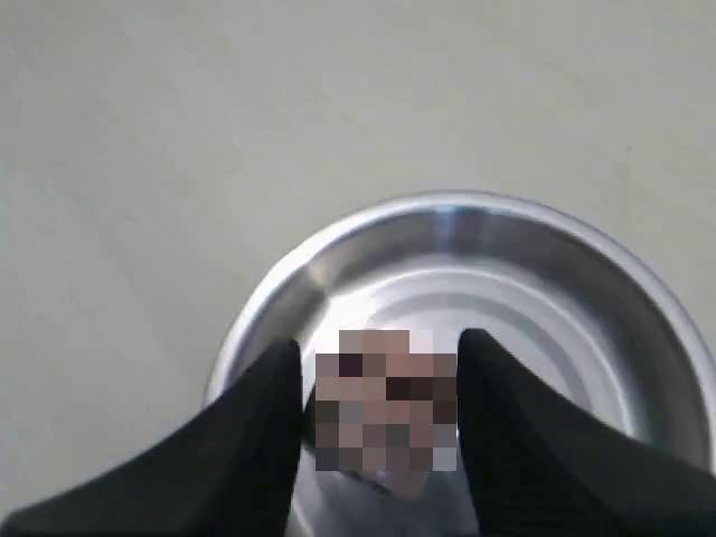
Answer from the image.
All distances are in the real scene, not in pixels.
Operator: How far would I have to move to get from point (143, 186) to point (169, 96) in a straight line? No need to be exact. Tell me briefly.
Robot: My estimate is 56 millimeters.
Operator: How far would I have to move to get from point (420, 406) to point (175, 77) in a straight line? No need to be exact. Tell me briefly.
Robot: My estimate is 264 millimeters.
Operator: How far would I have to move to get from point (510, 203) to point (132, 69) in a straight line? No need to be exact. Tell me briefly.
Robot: My estimate is 234 millimeters.
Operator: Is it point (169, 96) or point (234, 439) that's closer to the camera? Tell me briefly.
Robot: Should be point (234, 439).
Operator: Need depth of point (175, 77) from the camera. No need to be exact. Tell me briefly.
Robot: Around 316 millimeters.
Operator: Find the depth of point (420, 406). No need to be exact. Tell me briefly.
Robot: Around 117 millimeters.
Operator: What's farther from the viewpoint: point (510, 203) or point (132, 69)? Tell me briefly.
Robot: Point (132, 69) is further.
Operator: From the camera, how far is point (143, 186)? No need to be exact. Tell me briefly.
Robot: About 291 millimeters.
